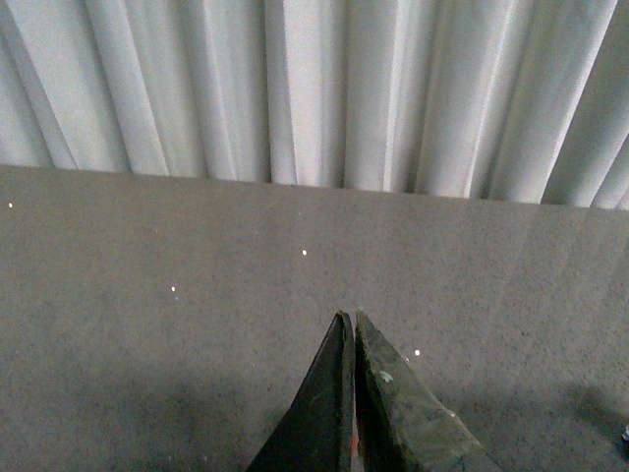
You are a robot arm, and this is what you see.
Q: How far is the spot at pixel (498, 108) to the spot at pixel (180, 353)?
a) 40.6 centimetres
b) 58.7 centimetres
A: b) 58.7 centimetres
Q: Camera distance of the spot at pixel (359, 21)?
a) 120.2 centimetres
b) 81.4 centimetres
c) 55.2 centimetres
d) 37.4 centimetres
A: c) 55.2 centimetres
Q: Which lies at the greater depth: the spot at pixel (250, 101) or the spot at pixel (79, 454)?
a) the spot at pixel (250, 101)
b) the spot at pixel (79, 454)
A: a) the spot at pixel (250, 101)
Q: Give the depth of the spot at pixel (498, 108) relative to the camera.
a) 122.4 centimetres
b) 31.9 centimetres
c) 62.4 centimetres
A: c) 62.4 centimetres
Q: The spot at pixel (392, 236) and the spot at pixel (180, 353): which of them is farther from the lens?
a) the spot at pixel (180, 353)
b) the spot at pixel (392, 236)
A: b) the spot at pixel (392, 236)
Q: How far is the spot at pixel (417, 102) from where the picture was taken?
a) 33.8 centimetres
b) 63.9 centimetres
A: b) 63.9 centimetres
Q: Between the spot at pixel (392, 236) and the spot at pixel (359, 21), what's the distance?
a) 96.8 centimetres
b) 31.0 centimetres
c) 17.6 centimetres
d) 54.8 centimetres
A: b) 31.0 centimetres
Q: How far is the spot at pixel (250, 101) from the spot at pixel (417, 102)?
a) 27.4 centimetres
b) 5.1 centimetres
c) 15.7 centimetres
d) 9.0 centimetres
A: a) 27.4 centimetres
